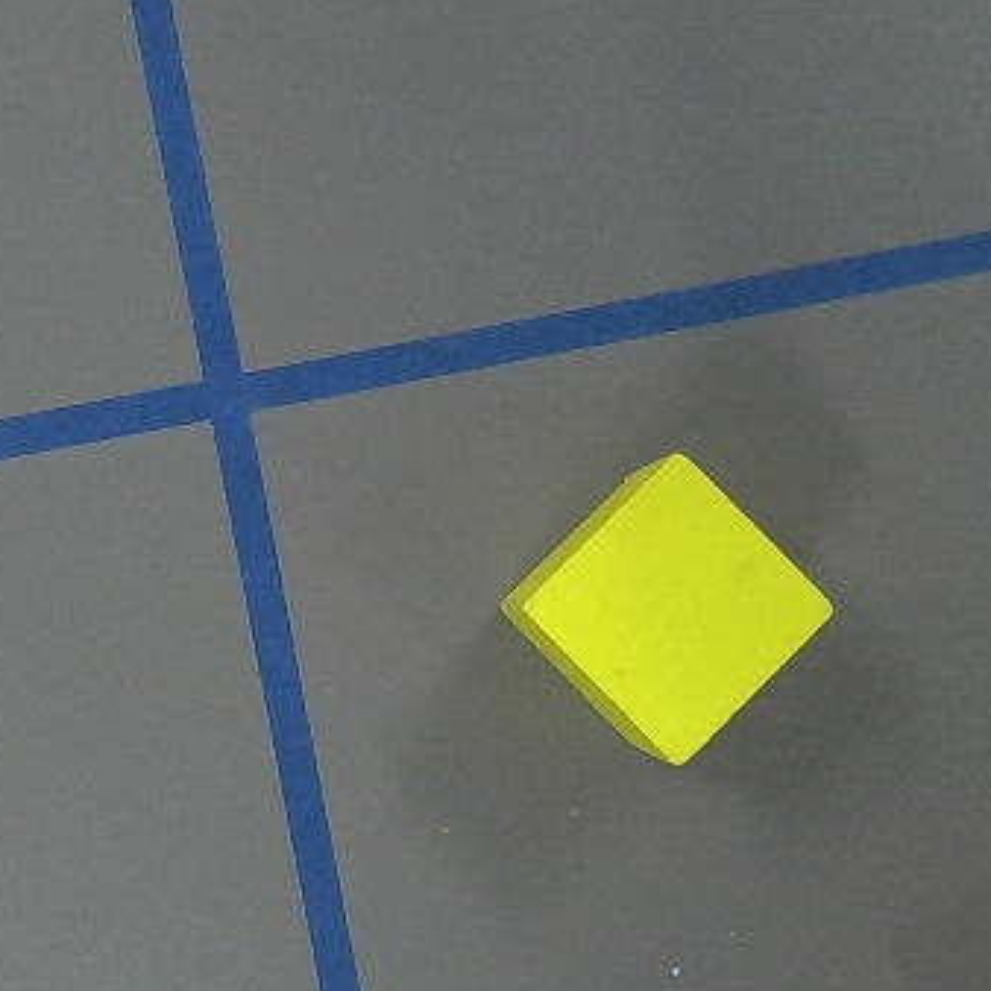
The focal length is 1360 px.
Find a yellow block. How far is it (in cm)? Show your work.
Position in the image: (669, 608)
Opposite edges: (584, 524), (754, 694)
Size in pixels = √((754 - 584)² + (694 - 524)²) = 240 px
Real size ≈ 5.2 cm
Depth = focal length × real size / size in pixels = 1360 × 5.2 / 240 = 29.5 cm
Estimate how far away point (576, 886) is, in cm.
34.6
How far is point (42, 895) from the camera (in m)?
0.343
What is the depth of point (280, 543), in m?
0.343
